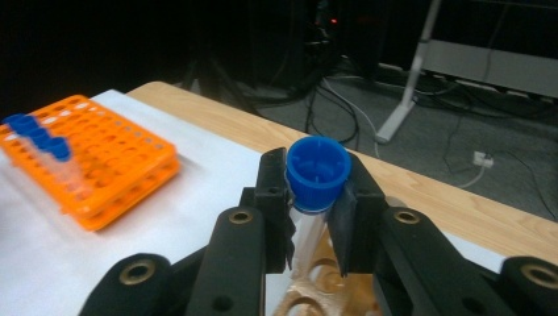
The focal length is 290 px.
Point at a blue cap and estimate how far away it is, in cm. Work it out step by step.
Position in the image: (319, 159)
Endpoints: (319, 137), (319, 212)
Span in pixels = 212 − 137 = 75 px
Real span ≈ 2.4 cm
Depth = focal length × real span ÷ span in pixels = 290 × 2.4 ÷ 75 = 9.3 cm
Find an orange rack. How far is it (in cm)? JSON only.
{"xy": [126, 159], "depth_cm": 32.7}
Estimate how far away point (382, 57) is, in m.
1.938
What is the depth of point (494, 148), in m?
1.353
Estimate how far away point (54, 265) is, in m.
0.282
